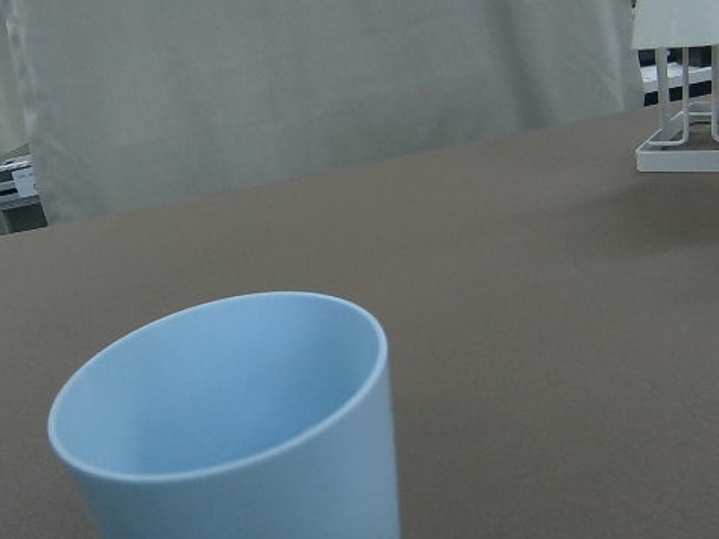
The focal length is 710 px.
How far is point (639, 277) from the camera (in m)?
0.33
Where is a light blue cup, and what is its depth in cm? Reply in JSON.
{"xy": [225, 434], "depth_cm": 20.6}
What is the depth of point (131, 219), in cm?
63.0
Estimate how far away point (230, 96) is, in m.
1.20
